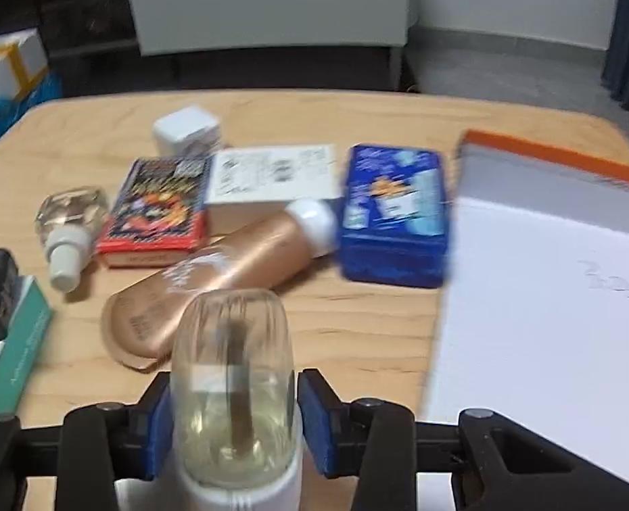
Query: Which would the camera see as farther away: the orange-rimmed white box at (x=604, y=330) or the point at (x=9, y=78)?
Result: the point at (x=9, y=78)
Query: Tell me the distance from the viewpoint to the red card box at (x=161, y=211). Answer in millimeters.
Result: 285 mm
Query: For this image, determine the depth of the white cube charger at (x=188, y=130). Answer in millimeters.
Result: 340 mm
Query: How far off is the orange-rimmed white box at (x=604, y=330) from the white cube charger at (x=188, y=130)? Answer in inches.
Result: 11.6 in
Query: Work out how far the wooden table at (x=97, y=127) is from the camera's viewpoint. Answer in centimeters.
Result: 40.8 cm
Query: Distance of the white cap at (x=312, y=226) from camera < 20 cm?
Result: nope
